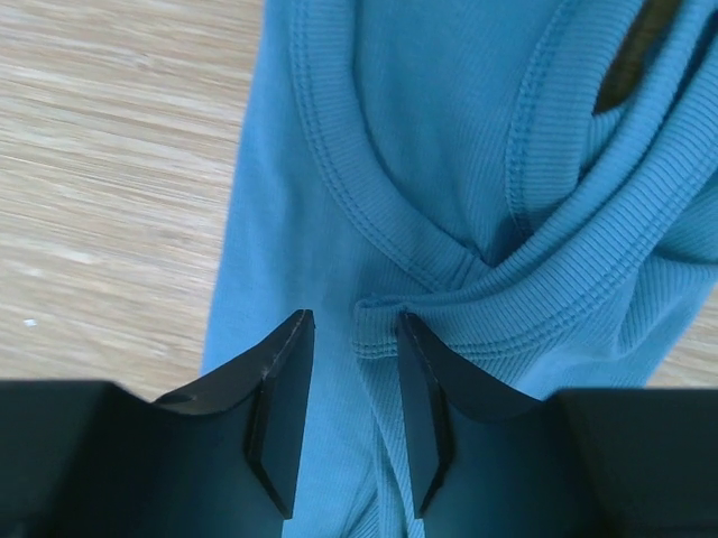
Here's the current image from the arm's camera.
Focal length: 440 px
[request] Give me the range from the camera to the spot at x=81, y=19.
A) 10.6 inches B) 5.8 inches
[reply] B) 5.8 inches
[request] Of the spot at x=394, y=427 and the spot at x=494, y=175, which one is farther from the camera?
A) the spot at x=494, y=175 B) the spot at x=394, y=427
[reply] B) the spot at x=394, y=427
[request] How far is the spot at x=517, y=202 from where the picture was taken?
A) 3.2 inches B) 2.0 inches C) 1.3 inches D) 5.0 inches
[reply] D) 5.0 inches
